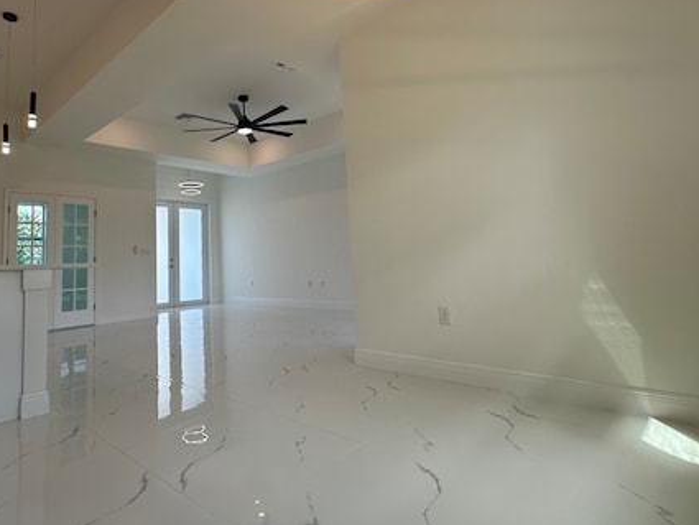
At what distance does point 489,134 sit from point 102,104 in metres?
3.99

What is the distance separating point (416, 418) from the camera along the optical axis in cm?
258

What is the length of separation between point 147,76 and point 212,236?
5.91 meters

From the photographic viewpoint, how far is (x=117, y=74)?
355 centimetres

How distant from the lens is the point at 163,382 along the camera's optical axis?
3135mm

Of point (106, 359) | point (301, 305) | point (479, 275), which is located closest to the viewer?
point (479, 275)

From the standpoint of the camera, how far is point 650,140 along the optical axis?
2.60 m

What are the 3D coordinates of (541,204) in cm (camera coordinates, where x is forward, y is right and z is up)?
(291, 119, 39)

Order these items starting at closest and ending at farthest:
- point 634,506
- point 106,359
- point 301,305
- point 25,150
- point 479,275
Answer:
point 634,506 < point 479,275 < point 106,359 < point 25,150 < point 301,305

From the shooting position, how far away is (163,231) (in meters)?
8.38

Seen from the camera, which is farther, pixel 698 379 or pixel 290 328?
pixel 290 328

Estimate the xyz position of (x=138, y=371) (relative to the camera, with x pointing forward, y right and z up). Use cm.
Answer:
(345, -181, -92)

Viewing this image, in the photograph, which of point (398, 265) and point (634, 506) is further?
point (398, 265)

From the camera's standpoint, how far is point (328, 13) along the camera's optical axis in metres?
3.25

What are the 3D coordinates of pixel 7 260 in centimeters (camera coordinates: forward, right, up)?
(512, -472, 1)

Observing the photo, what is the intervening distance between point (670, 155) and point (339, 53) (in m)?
2.56

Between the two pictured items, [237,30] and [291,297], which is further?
[291,297]

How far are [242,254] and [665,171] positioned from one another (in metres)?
7.72

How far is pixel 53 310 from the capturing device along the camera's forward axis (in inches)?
218

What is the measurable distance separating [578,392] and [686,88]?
70.2 inches

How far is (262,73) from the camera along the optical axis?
466 cm

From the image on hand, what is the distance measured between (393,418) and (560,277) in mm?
1344

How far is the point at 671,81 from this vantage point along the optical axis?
251cm
